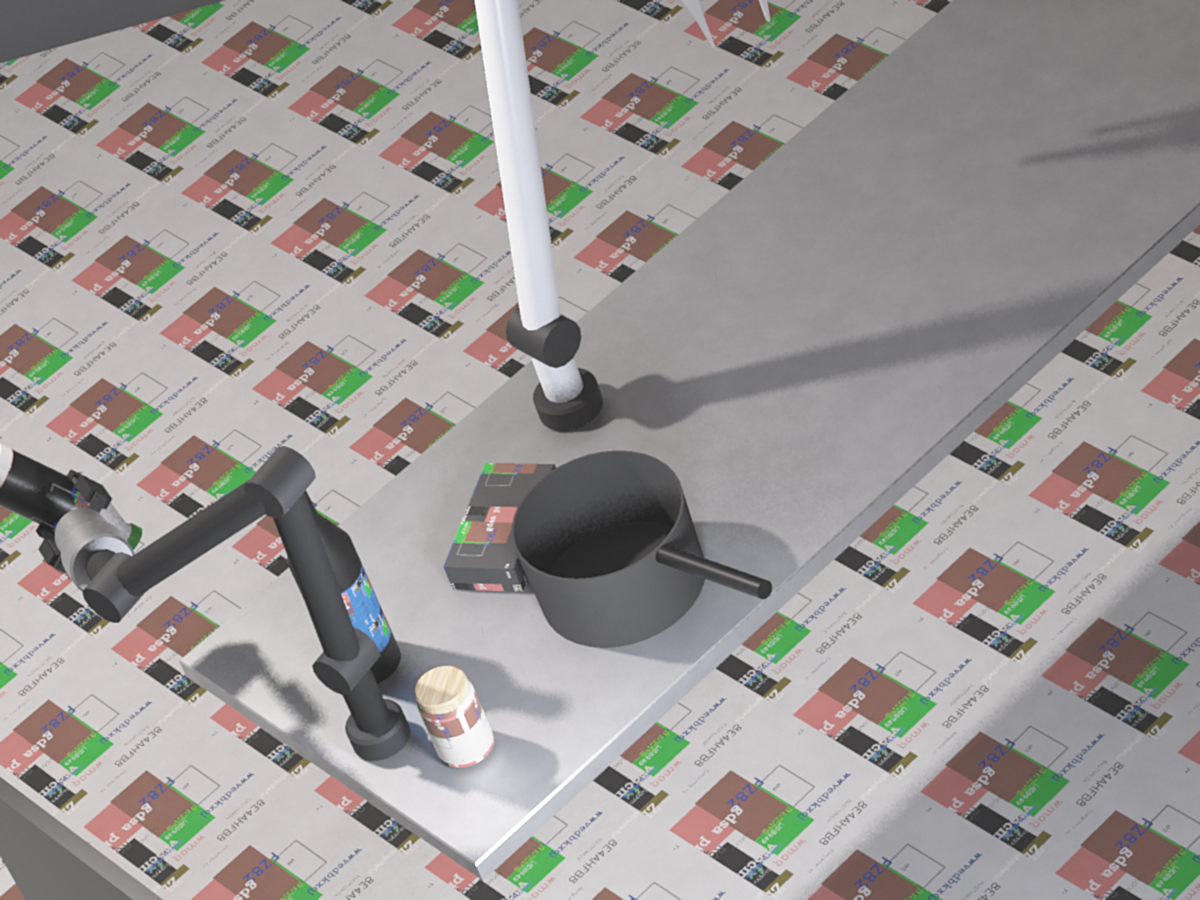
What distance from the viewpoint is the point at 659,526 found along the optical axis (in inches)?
181.25

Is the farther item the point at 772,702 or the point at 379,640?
the point at 772,702

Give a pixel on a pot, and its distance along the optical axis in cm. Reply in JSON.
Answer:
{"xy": [615, 550], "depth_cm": 459.5}

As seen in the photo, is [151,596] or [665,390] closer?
[665,390]

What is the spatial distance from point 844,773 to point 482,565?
2.734 ft

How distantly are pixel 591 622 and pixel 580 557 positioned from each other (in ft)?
0.501

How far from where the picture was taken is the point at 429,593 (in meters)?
4.631

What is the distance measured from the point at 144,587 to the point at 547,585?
18.40 inches

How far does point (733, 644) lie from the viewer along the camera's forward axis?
176.12 inches

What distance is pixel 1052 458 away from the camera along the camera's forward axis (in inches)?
217.57

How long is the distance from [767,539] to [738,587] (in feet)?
0.778

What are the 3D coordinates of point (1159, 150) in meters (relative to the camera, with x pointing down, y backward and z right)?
(-0.361, -4.842, 0.675)

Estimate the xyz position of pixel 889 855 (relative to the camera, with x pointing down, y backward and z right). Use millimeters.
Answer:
(516, -5103, 368)

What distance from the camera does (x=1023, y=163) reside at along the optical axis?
16.043 ft

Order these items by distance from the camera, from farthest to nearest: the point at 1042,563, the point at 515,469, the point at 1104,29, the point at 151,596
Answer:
the point at 151,596 > the point at 1042,563 > the point at 1104,29 > the point at 515,469

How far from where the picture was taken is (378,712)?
14.545ft

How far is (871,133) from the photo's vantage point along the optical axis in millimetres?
5006

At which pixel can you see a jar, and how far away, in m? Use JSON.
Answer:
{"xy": [453, 717], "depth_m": 4.360}

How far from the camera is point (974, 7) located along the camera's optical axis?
5129 millimetres
